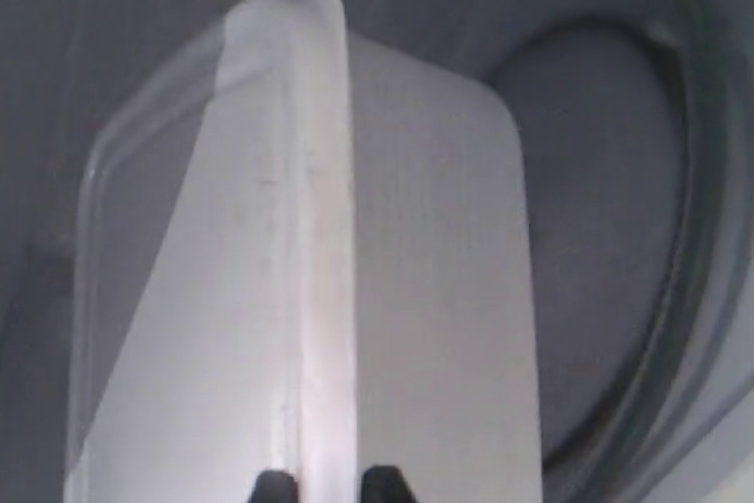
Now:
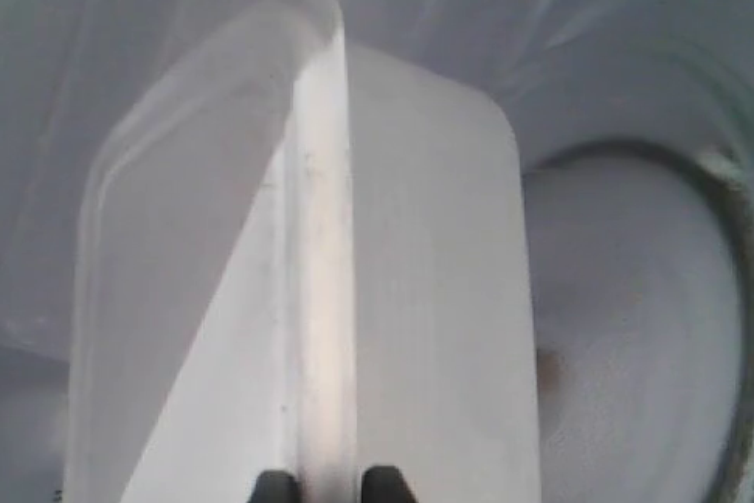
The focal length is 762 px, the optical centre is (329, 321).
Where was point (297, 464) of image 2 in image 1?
moved
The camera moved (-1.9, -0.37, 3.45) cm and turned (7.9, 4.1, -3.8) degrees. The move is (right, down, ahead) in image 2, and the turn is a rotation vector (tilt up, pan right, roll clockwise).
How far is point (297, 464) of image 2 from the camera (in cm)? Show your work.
In image 1: it moved, so can't triangulate
Depth ≈ 11.1 cm
